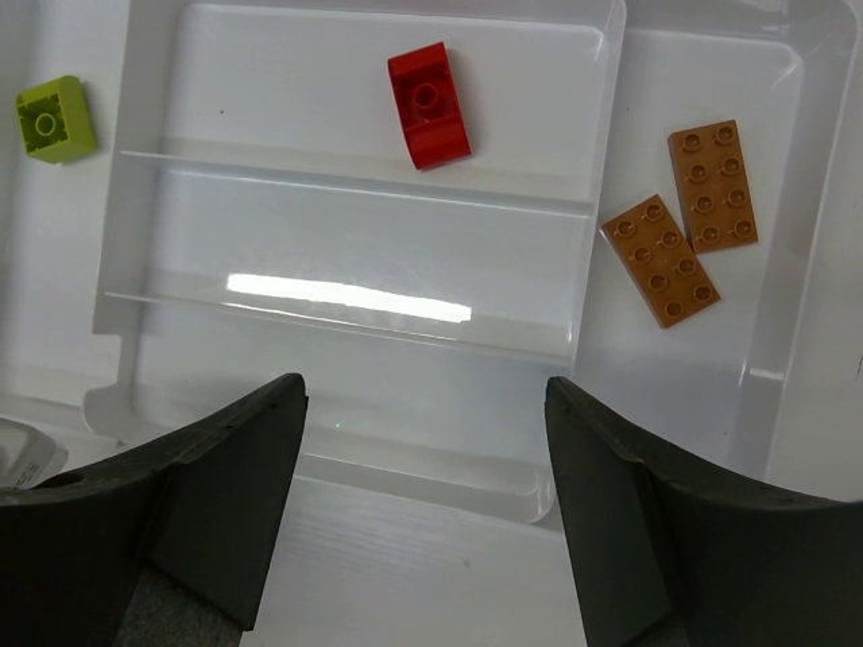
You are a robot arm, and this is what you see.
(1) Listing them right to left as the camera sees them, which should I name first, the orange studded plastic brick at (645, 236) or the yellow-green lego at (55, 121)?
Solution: The orange studded plastic brick
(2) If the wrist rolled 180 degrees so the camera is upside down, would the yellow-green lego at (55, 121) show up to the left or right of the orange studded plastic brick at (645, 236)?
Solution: Right
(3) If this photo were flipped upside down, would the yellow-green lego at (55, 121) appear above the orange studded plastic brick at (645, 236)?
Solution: No
